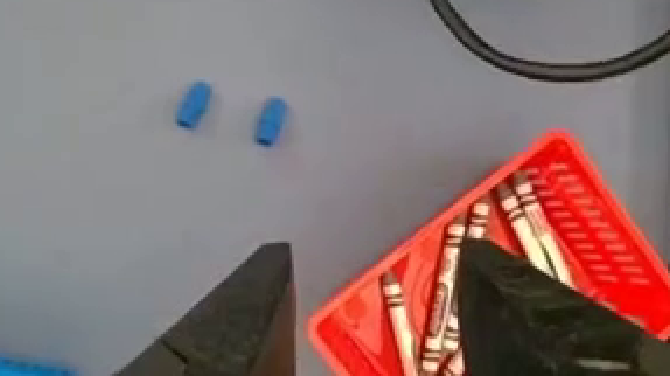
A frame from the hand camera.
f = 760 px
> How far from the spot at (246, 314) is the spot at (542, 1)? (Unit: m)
They're about 0.372 m apart.
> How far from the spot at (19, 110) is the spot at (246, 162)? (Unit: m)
They're about 0.116 m apart.
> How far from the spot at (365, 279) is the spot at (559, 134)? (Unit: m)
They're about 0.112 m apart.
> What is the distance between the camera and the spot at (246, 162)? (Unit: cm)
That's 39.2 cm.
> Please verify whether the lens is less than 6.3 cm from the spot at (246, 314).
Nope
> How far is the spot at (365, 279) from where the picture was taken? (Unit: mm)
It's about 342 mm away.
